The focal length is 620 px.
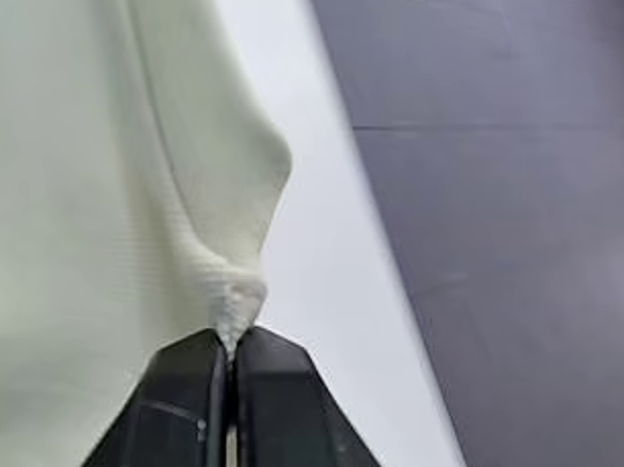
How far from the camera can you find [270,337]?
3.27 inches

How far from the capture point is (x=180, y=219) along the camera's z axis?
9.7 cm

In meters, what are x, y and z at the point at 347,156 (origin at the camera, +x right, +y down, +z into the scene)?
(0.021, -0.048, 0.404)

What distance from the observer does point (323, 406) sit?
0.230 feet

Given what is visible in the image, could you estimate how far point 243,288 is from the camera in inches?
3.59

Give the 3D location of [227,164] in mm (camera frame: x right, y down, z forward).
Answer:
(-14, -12, 106)

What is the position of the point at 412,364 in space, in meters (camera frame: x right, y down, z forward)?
(0.061, 0.079, 0.377)

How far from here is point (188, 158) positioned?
0.344ft

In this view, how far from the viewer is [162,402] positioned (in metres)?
0.067

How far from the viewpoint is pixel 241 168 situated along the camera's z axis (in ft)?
0.348

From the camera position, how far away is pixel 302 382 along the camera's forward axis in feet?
0.241

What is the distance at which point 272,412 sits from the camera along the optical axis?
68 millimetres
